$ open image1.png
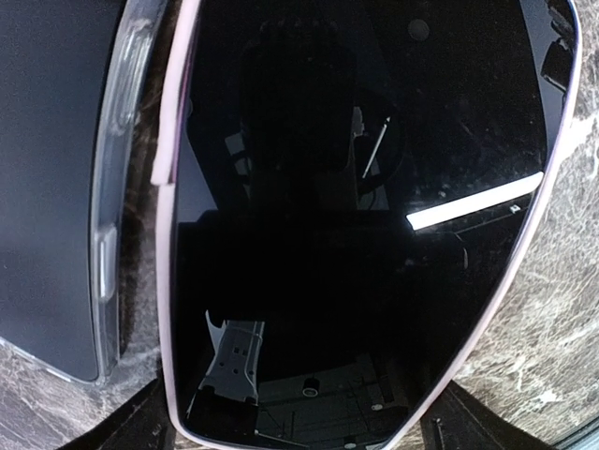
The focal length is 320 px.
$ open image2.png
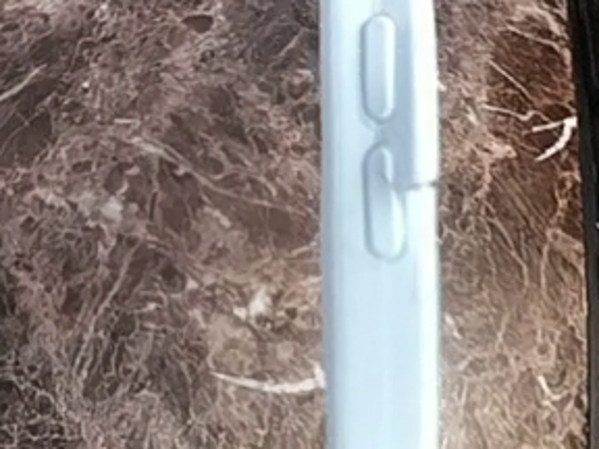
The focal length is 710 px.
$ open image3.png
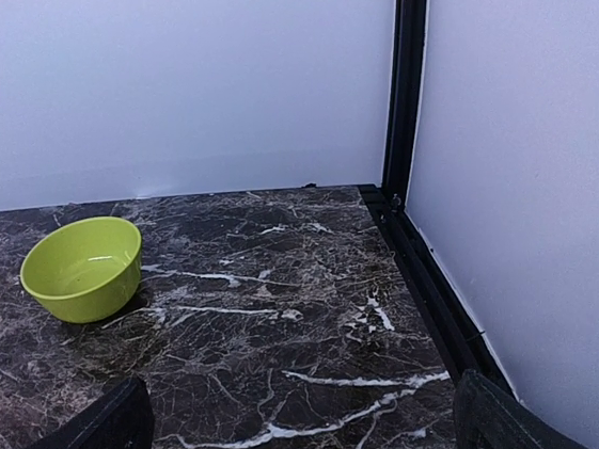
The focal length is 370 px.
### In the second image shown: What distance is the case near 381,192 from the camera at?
68 millimetres

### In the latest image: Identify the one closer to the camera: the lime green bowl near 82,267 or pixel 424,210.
The lime green bowl near 82,267

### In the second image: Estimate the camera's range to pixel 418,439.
69 millimetres

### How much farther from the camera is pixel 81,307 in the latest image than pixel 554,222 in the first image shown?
165 millimetres

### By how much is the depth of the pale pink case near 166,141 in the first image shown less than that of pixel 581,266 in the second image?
316 millimetres

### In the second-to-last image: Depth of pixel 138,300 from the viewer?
302 millimetres

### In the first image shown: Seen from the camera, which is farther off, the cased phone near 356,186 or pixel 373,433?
Pixel 373,433

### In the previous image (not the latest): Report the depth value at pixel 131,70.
366 millimetres

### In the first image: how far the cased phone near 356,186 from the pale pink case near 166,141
37 millimetres

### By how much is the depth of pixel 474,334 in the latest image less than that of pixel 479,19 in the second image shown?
151 millimetres

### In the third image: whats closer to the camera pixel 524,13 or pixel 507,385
Pixel 524,13

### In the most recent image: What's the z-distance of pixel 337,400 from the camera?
221 millimetres

